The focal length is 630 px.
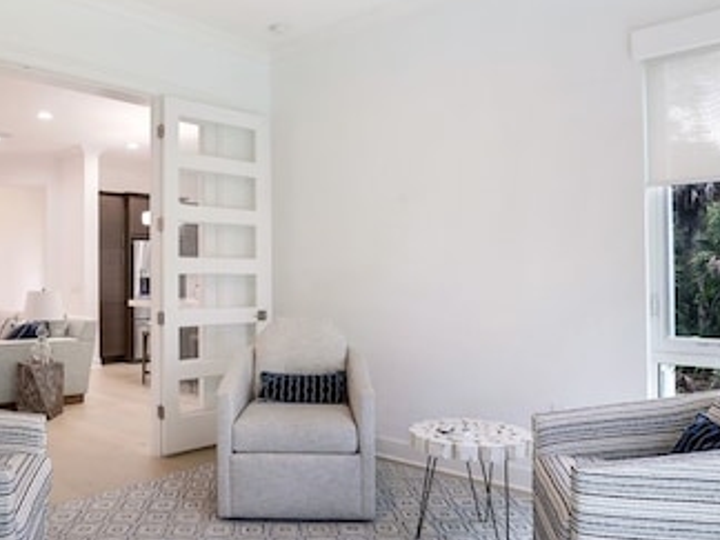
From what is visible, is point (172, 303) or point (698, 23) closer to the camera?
point (698, 23)

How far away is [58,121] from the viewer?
235 inches

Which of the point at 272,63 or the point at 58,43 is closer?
the point at 58,43

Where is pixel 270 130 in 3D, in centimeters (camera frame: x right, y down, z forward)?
(-71, -106, 472)

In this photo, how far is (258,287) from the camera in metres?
4.59

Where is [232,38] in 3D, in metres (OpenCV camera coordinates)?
(-0.94, -1.65, 4.40)

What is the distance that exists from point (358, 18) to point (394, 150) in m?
0.93

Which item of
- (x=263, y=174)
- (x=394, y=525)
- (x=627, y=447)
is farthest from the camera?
(x=263, y=174)

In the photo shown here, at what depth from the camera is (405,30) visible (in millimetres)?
4054

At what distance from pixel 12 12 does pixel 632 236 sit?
346cm

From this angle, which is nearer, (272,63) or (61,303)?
(272,63)

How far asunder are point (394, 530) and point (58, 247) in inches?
243

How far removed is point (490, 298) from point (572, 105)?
1106 millimetres

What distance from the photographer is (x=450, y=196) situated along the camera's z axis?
386 centimetres

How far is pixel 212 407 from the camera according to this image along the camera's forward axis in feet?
14.0

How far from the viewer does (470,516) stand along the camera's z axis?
3124 mm

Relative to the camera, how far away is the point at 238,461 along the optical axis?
2.89m

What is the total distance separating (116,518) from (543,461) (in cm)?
196

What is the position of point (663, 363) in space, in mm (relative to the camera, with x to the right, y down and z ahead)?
(1430, 454, 3290)

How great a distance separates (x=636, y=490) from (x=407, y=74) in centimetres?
292

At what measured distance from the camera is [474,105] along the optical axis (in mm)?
3782

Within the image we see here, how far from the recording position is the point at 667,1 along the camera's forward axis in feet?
10.5

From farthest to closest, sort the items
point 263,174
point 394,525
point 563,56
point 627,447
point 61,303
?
point 61,303 > point 263,174 > point 563,56 > point 394,525 > point 627,447
